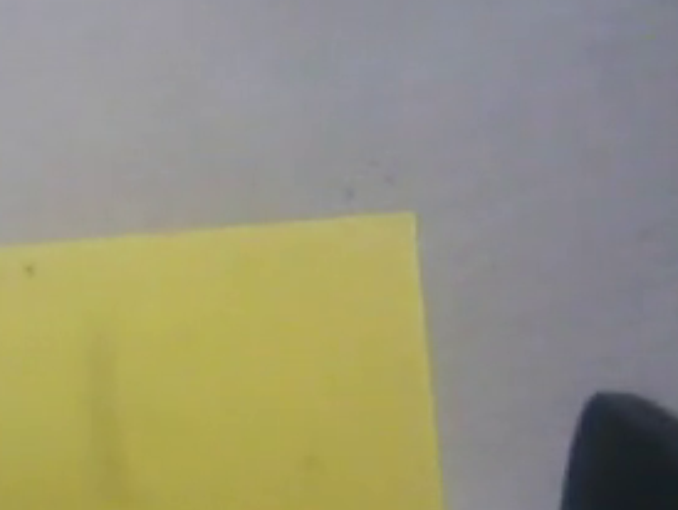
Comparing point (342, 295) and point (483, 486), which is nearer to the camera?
point (342, 295)

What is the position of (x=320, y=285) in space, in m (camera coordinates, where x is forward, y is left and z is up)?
(0.138, 0.002, -0.003)

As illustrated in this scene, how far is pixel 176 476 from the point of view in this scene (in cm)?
13.2

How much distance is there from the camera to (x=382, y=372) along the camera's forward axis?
0.138 metres

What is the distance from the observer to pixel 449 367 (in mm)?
200

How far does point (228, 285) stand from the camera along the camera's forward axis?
13.5 centimetres

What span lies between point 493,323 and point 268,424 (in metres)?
0.075

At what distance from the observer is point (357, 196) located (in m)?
0.199

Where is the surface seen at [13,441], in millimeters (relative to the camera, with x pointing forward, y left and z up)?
(128, 35, -20)

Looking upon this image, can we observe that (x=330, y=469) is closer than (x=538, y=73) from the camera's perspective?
Yes

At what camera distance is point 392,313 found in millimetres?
139

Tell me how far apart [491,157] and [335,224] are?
72 millimetres

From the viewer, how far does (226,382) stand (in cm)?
13.4

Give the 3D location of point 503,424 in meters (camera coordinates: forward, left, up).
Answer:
(0.201, -0.026, -0.027)

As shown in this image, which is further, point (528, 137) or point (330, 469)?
point (528, 137)

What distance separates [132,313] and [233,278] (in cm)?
1.2

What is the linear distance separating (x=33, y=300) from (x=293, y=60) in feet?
0.270

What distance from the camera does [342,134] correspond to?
0.200 metres

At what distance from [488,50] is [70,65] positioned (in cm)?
6.9

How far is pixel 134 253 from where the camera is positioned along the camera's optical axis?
133mm

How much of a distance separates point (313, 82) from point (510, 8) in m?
0.036
